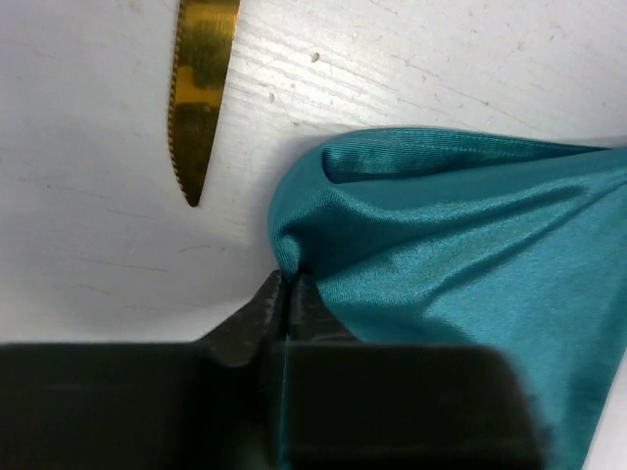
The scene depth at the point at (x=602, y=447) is 30.8 centimeters.
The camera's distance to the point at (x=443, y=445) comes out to 3.0 centimeters.
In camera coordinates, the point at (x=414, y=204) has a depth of 14.7 centimeters.
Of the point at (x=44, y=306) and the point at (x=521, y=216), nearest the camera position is the point at (x=44, y=306).
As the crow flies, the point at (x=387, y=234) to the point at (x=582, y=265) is 12.8 centimeters.
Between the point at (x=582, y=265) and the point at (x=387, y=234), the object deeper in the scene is the point at (x=582, y=265).
